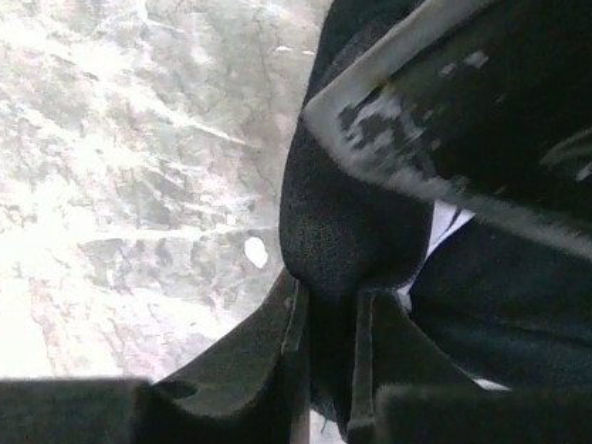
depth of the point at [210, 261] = 157 mm
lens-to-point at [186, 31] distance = 132 mm
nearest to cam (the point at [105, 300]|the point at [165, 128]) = the point at [165, 128]
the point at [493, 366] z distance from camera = 146 mm
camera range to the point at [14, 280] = 162 mm
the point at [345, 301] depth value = 117 mm
